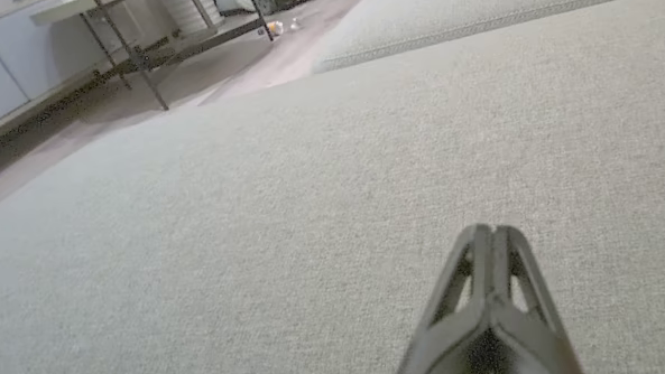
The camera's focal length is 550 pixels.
The image puts the point at (182, 339) at a depth of 30.9 cm.
The image puts the point at (599, 281) at a depth of 21.1 cm.
The image puts the point at (165, 86) at a depth of 269.9 cm.
The image puts the point at (659, 117) at a depth of 26.8 cm.
The image puts the point at (275, 35) at a depth of 286.4 cm.
The image puts the point at (209, 207) at a depth of 40.5 cm.
The point at (1, 28) appears at a camera distance of 252.3 cm.
